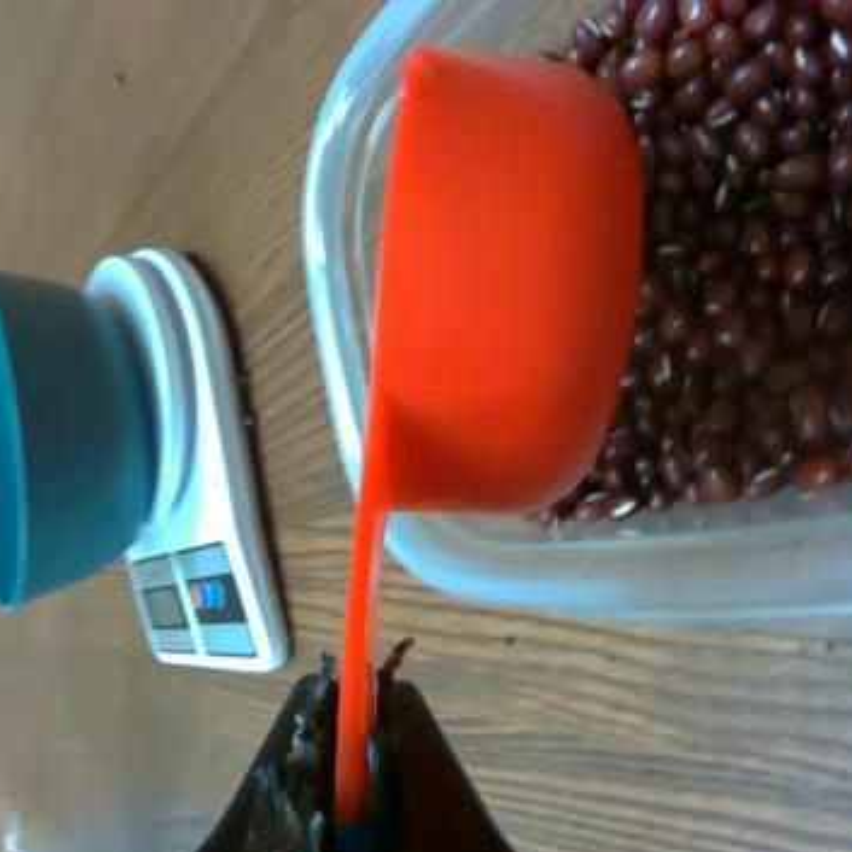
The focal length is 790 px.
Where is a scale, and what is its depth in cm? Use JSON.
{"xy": [199, 556], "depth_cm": 38.2}
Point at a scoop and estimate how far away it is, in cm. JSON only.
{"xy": [510, 244], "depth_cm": 9.4}
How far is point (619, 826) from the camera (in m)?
0.214
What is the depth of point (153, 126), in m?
0.446
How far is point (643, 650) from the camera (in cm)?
20.3
